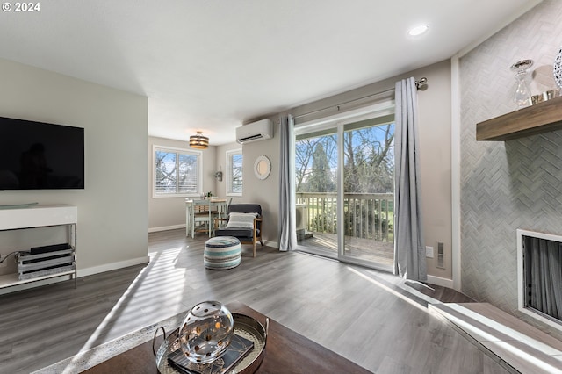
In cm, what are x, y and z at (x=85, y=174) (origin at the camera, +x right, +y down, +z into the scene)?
(-255, -17, 295)

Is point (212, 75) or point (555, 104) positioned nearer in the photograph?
point (555, 104)

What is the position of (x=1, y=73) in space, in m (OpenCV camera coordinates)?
(-2.99, -1.22, 2.42)

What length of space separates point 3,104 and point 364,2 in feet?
12.3

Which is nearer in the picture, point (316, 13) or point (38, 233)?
point (316, 13)

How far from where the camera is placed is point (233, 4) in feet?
5.74

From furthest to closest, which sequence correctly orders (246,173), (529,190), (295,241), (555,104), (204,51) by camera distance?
(246,173) > (295,241) > (204,51) > (529,190) > (555,104)

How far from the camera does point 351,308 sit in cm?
208

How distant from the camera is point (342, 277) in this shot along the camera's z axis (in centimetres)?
281

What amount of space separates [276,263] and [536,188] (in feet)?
9.30

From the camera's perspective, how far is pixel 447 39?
7.16 ft

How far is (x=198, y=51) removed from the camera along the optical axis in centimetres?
234

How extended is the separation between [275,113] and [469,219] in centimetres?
338

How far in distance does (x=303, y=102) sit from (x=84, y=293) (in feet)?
12.6

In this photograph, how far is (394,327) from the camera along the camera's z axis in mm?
1801

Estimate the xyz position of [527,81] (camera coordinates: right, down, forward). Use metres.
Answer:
(1.96, -0.84, 1.80)

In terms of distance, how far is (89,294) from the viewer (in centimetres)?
238

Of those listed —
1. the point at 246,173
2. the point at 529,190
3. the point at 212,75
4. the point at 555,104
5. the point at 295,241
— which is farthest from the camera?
the point at 246,173

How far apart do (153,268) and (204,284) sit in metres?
1.05

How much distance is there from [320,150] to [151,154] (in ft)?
15.3

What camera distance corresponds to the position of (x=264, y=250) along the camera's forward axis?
13.3ft

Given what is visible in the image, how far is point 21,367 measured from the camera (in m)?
1.40
